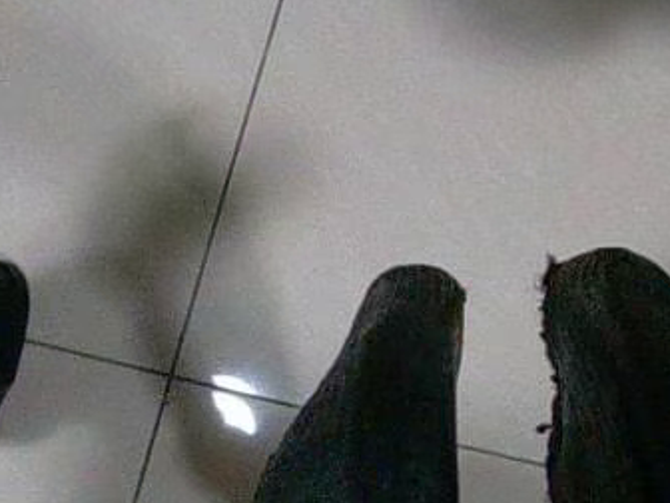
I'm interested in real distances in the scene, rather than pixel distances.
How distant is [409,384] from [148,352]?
606mm

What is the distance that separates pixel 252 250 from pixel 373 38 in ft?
0.673

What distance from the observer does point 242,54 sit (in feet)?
2.241

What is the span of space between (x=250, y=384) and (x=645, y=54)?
43.1cm

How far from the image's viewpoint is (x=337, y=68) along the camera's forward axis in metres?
0.675

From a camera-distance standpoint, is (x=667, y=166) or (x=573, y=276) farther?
(x=667, y=166)

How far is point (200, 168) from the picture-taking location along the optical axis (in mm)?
672

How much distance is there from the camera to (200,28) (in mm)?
690

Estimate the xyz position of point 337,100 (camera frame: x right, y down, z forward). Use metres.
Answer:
(0.003, -0.126, 0.671)

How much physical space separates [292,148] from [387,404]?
60.6 cm

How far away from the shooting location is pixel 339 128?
0.667 meters

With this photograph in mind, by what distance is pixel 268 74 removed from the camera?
2.230 feet

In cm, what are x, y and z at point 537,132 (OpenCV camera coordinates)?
(16.9, -9.9, 65.4)

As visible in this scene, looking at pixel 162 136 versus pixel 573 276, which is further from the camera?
pixel 162 136

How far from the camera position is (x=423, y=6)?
0.679 meters

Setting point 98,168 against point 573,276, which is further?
point 98,168

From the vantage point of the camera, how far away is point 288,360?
2.108ft

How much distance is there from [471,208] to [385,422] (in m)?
0.589

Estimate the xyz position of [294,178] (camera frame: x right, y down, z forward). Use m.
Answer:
(-0.032, -0.060, 0.664)

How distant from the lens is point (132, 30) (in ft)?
2.279

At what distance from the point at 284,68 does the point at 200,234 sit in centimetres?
15.4
